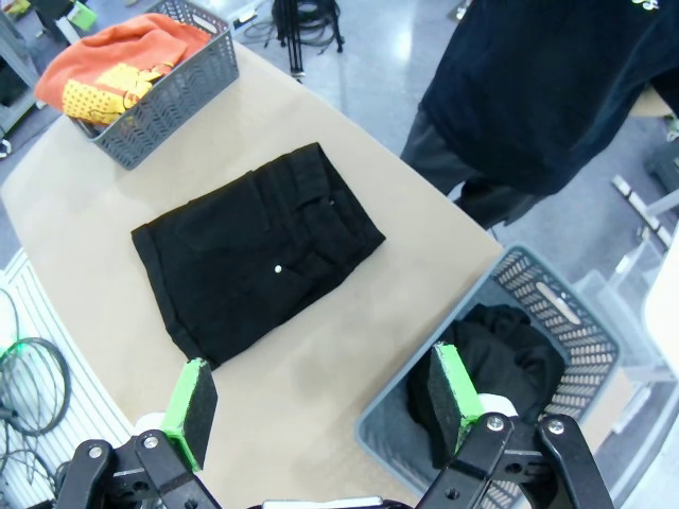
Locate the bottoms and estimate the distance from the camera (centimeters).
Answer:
[256,249], 52.9 centimeters

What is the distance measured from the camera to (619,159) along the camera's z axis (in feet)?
5.264

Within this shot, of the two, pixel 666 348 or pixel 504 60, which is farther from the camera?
pixel 666 348

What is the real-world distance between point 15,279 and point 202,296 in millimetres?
636

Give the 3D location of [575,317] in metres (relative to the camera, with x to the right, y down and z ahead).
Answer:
(0.316, 0.072, 0.443)

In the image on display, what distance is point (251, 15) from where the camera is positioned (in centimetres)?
170.0

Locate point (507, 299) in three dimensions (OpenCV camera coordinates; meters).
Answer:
(0.253, 0.054, 0.538)

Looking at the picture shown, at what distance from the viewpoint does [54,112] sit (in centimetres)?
171.2

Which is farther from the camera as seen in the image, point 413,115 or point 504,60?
point 413,115

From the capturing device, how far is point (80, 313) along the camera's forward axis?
544mm

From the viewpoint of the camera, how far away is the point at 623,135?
5.403 ft

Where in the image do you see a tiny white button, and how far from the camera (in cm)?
(278,268), 51.8 cm

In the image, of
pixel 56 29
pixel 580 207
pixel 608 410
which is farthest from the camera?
pixel 56 29

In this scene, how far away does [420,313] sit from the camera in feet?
1.766

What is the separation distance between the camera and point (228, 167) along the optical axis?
60.1cm

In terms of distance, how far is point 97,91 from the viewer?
1.508ft

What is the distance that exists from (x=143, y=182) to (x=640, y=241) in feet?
6.640

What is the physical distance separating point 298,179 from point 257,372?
0.923 feet

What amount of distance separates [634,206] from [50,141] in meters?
2.284
